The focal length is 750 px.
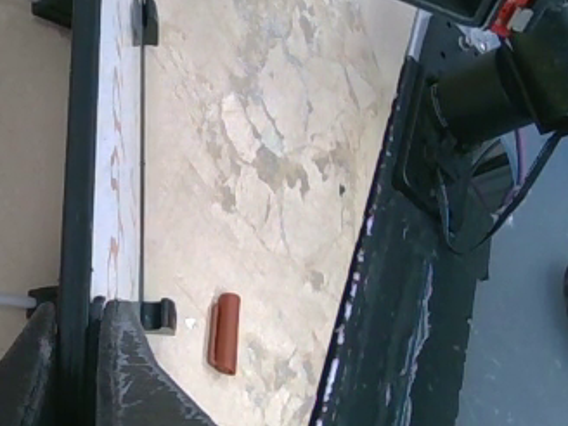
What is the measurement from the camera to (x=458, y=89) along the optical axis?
1.926ft

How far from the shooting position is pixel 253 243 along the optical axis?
17.20 inches

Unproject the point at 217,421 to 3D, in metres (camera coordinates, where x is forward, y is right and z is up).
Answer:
(0.382, -0.035, -0.106)

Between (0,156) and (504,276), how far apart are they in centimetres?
42.7

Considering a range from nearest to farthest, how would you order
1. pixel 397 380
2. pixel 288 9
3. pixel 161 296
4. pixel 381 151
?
1. pixel 161 296
2. pixel 397 380
3. pixel 288 9
4. pixel 381 151

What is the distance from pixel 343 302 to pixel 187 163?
139mm

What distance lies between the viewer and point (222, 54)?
1.519 feet

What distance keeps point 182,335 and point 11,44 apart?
0.559 feet

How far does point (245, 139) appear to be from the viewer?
0.46 metres

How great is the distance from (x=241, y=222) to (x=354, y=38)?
0.21 metres

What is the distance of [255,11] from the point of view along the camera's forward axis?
0.50 meters

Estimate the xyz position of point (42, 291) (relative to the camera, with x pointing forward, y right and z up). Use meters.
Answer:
(0.321, -0.108, -0.036)

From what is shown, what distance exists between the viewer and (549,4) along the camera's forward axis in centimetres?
31.2

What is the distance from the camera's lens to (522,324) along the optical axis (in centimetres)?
62.3

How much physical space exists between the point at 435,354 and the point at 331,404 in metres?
0.11

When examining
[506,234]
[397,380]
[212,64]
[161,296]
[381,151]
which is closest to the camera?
[161,296]

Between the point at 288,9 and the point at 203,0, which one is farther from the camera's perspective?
the point at 288,9

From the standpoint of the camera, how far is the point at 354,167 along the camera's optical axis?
530 mm

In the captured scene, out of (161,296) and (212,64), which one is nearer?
(161,296)

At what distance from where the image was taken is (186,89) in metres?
0.43

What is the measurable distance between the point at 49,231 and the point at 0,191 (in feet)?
0.10

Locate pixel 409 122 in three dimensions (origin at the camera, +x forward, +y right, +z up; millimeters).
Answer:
(589, 91, 69)

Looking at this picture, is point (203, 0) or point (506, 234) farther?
point (506, 234)
